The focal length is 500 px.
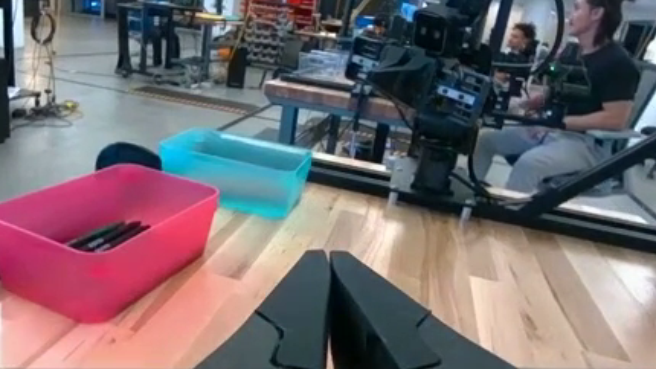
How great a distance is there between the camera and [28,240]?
13.82 inches

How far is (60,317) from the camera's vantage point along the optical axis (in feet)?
1.202

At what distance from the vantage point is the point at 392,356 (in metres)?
0.063

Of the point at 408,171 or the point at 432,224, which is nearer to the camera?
the point at 432,224

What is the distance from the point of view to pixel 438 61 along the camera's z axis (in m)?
0.626

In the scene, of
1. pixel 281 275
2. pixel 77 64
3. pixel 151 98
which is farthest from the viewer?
pixel 77 64

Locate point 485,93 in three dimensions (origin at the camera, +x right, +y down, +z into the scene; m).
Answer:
(0.171, -0.099, 0.554)

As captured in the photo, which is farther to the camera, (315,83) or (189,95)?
(189,95)

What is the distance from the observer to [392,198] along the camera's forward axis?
75.0cm

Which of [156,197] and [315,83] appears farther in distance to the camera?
[315,83]

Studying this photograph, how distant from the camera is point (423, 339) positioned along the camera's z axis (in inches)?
2.62

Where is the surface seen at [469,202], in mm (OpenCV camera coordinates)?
(204, 26, 739)

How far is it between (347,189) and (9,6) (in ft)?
12.922

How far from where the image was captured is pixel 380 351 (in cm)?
6.7

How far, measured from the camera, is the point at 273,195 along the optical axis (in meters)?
0.618

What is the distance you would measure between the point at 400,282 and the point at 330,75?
1583 millimetres

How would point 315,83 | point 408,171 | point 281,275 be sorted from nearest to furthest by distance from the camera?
point 281,275 → point 408,171 → point 315,83

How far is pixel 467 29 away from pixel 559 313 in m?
0.342

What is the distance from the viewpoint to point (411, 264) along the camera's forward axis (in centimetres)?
56.5

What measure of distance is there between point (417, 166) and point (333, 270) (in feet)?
2.489

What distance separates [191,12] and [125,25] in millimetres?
747

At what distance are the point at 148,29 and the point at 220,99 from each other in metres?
1.087

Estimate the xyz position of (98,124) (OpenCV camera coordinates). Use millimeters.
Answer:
(-1853, -486, 3847)
